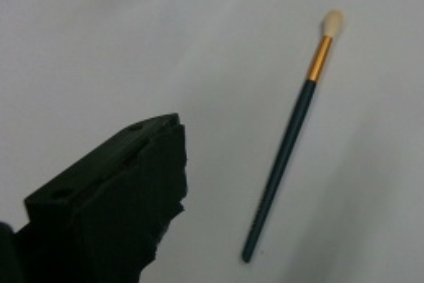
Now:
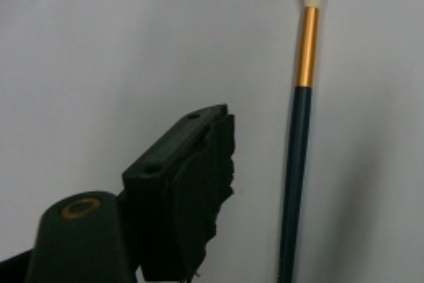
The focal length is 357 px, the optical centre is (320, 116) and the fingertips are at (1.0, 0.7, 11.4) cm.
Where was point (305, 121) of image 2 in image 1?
[307, 102]
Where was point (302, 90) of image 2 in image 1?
[309, 83]
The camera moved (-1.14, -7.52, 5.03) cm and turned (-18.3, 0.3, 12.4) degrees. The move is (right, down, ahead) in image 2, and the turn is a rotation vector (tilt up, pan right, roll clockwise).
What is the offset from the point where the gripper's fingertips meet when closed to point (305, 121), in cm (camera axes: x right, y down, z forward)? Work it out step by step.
Match in image 1: (307, 102)
Lens distortion: small
Corrected for the turn = (307, 102) rotated by (18.3, -0.3, -12.4) degrees = (288, -13)
Disparity in y = -13 - 121 = -134 px
Pixels from centre = -13 - 116 = -129 px
Depth = (focal length * move down - pixels from centre * move ahead) / disparity = (357 * (-7.52) - (-129) * 5.03) / (-134) = (-2684.64 - (-648.87)) / (-134) = -2035.77 / (-134) = 15.2 cm
Right of the camera = (x - centre x) * depth / focal length = (305 - 320) * 15.2 / 357 = -0.6 cm
Down from the camera = (y - centre y) * depth / focal length = (121 - 116) * 15.2 / 357 = 0.2 cm
From the fingertips = (right, down, depth) - fingertips = (-0.6, 0.2, 15.2) - (1.0, 0.7, 11.4) = (-1.6, -0.5, 3.8) cm
Is that point where the fingertips would close? no
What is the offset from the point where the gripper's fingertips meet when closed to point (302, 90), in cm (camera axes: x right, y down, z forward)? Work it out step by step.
Match in image 1: (309, 83)
Lens distortion: small
Corrected for the turn = (309, 83) rotated by (18.3, -0.3, -12.4) degrees = (286, -35)
Disparity in y = -35 - 90 = -125 px
Pixels from centre = -35 - 116 = -151 px
Depth = (focal length * move down - pixels from centre * move ahead) / disparity = (357 * (-7.52) - (-151) * 5.03) / (-125) = (-2684.64 - (-759.53)) / (-125) = -1925.11 / (-125) = 15.4 cm
Right of the camera = (x - centre x) * depth / focal length = (302 - 320) * 15.4 / 357 = -0.8 cm
Down from the camera = (y - centre y) * depth / focal length = (90 - 116) * 15.4 / 357 = -1.1 cm
From the fingertips = (right, down, depth) - fingertips = (-0.8, -1.1, 15.4) - (1.0, 0.7, 11.4) = (-1.8, -1.8, 4.0) cm
Is that point where the fingertips would close? no
